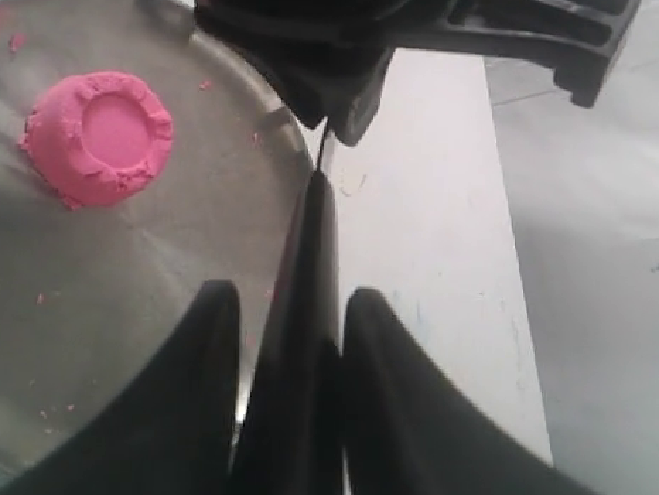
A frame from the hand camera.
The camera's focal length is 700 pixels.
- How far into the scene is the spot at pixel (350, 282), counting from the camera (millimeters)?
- 493 mm
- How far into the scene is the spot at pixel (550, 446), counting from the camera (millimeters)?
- 630 mm
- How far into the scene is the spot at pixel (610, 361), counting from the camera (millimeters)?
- 722 mm
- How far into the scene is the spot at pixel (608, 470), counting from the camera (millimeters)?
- 681 mm
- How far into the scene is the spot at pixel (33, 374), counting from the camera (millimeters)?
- 332 mm
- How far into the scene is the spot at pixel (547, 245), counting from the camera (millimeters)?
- 690 mm
